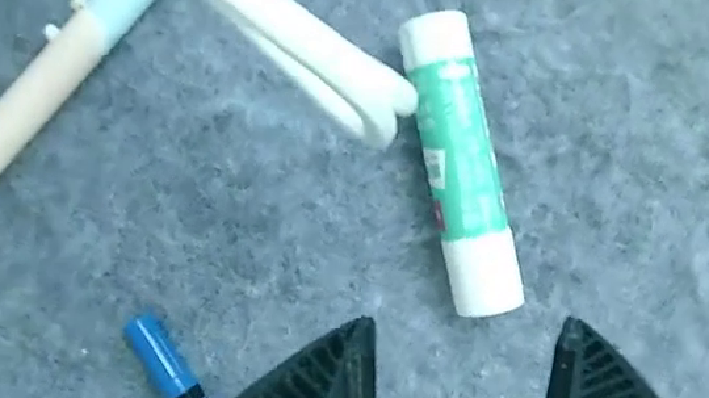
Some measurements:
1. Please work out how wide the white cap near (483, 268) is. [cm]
Roughly 1.9 centimeters.
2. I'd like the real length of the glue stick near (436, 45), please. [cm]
I'd say 8.2 centimeters.
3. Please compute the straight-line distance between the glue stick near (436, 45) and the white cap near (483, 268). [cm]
My estimate is 6.1 centimeters.
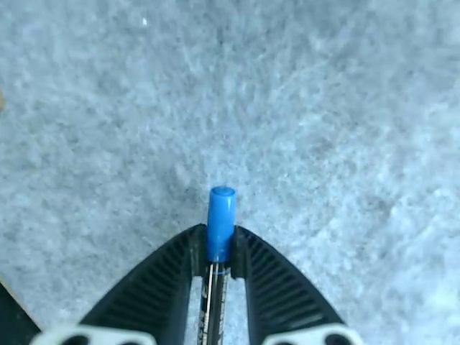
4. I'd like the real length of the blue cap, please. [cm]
I'd say 2.7 centimeters.
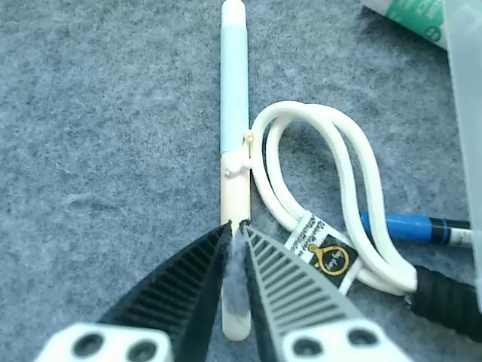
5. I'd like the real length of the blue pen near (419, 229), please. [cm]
I'd say 2.9 centimeters.
